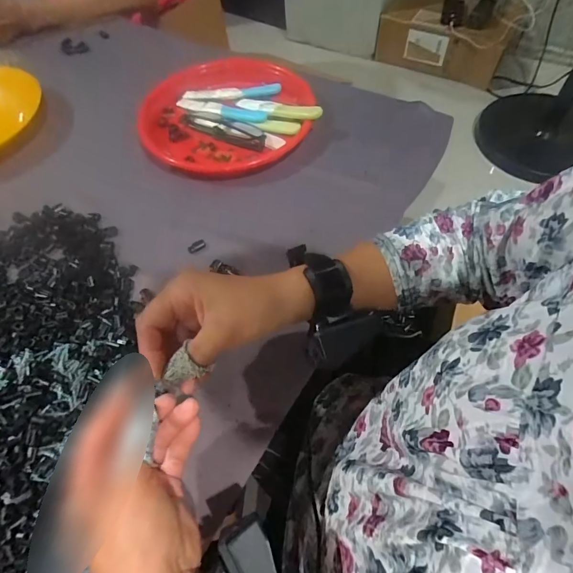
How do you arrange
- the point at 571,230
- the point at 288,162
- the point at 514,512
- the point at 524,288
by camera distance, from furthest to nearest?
the point at 288,162, the point at 524,288, the point at 571,230, the point at 514,512

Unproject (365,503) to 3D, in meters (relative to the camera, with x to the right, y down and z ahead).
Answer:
(0.056, 0.154, 0.260)

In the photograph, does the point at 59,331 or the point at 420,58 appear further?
the point at 420,58

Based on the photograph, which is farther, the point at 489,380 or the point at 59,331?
the point at 59,331

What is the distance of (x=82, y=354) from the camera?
14.25 inches

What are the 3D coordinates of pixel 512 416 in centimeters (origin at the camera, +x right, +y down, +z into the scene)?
(11.4, 6.6, 18.6)

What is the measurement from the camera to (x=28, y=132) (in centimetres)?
59.6

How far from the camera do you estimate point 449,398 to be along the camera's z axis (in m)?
0.216

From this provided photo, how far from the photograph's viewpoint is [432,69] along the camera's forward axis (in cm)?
154.0

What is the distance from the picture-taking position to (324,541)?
28.6 cm

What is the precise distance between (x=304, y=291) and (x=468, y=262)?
149 millimetres

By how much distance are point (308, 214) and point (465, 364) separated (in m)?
0.288

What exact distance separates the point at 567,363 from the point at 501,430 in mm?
47

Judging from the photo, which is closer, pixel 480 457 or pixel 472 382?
pixel 480 457

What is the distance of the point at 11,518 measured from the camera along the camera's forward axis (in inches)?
11.46

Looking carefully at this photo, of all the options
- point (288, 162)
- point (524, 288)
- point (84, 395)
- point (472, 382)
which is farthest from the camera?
point (288, 162)

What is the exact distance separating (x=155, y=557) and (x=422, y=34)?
1.916m

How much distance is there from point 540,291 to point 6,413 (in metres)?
0.430

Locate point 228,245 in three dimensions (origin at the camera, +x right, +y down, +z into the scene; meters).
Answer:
(-0.071, -0.051, 0.447)

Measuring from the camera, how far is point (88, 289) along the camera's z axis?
1.299 ft

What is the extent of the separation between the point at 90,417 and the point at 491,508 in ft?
1.071

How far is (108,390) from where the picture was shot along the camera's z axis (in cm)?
35.3

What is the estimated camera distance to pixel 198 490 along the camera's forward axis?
0.313m
